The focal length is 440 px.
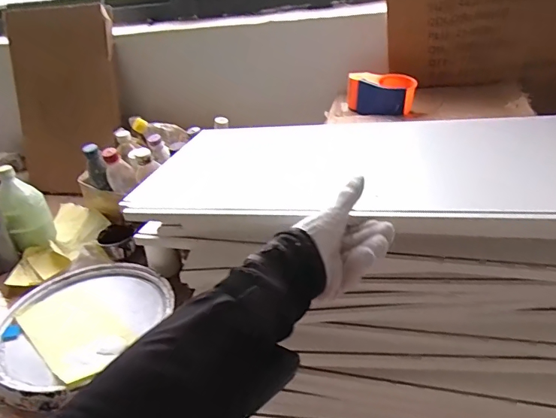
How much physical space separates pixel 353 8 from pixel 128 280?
0.711m

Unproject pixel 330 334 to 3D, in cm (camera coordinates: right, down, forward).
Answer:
(6.2, 14.8, 51.8)

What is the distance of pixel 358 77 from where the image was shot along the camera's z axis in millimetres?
868

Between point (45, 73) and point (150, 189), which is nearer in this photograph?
point (150, 189)

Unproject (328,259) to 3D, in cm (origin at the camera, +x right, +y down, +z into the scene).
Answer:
(4.9, 4.9, 42.4)

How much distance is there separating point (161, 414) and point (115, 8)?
0.981 m

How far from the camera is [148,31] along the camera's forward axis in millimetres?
1021

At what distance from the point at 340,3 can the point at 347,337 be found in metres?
0.741

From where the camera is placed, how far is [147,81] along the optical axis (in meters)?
1.104

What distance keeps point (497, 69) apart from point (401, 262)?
60.4cm

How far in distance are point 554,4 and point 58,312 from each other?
1.051 m

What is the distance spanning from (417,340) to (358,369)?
0.080 m

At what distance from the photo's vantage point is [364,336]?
1.732 feet

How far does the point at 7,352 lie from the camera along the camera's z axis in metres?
0.665

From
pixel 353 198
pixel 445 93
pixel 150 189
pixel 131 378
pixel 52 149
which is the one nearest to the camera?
pixel 131 378

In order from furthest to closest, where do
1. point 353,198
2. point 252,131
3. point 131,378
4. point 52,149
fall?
point 52,149, point 252,131, point 353,198, point 131,378

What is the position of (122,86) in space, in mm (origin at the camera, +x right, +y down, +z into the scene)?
(-373, -294, 1060)

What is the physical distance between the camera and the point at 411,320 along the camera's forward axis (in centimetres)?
53.3

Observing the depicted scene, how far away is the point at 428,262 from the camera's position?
523 millimetres

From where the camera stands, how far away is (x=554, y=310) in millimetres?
509

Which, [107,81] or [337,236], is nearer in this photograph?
[337,236]

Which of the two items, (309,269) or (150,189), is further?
(150,189)

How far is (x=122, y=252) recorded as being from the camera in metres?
0.856
